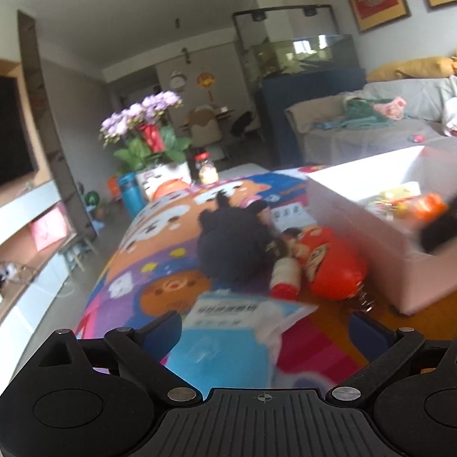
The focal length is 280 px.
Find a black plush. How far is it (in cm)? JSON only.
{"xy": [236, 246], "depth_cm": 25.7}
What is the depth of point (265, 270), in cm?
27.5
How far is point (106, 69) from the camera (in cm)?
409.3
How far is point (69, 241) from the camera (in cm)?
186.8
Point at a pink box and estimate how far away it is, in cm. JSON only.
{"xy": [412, 278], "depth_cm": 17.2}
